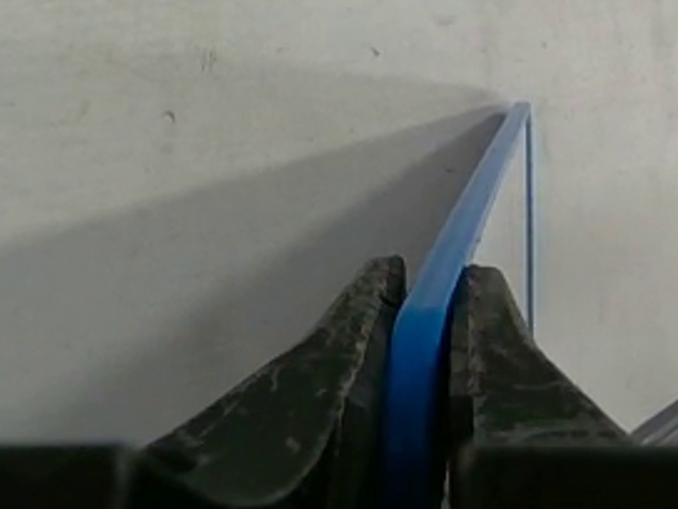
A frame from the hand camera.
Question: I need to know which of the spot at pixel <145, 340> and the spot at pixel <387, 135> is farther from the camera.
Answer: The spot at pixel <387, 135> is farther.

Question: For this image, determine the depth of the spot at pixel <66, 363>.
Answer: Maybe 26.5 cm.

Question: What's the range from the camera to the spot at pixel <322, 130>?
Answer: Estimated at 31.4 cm.

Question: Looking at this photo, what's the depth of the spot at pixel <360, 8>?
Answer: Roughly 31.6 cm from the viewpoint.

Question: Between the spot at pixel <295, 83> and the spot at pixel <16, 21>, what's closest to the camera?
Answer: The spot at pixel <16, 21>, it seems.

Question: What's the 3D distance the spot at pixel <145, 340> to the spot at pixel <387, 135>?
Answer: They're about 10.8 cm apart.

